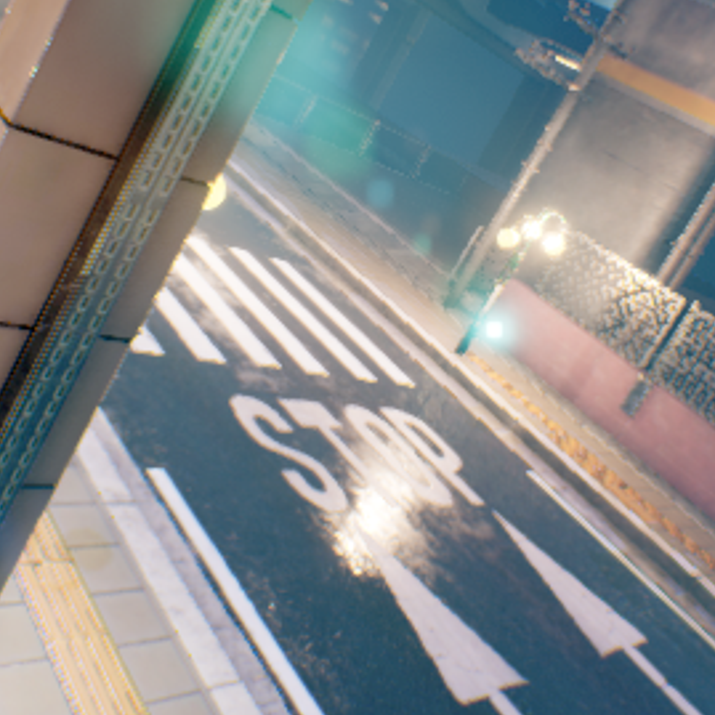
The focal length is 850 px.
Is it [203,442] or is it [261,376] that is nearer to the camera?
[203,442]

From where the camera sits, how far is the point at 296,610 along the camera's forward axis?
5.91m

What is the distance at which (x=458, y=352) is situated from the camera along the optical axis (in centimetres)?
1224

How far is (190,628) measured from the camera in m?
4.94

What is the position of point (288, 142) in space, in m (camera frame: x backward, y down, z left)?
(-20.63, -5.44, 1.68)

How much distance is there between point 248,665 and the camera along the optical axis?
5.24 m

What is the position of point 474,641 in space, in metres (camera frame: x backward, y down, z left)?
(-6.64, 2.02, -0.89)

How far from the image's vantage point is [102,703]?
4255 millimetres

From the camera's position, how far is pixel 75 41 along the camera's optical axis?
210cm

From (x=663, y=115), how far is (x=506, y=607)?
31.6 ft

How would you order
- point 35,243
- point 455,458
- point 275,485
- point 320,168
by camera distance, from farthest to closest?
point 320,168, point 455,458, point 275,485, point 35,243

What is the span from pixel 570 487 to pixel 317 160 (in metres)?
12.4

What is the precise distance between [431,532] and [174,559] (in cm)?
276

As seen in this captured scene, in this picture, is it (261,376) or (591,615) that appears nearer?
(591,615)

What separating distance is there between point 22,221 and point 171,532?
3.89 m

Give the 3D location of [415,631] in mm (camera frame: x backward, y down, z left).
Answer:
(-6383, 1864, -438)

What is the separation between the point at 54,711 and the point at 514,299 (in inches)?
415

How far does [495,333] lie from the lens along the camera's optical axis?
45.2ft

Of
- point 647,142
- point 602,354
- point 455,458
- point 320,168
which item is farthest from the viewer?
point 320,168

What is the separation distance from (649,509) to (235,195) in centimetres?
848

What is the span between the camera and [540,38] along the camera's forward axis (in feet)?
133

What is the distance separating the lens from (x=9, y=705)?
4.01 m

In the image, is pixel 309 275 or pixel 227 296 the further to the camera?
pixel 309 275
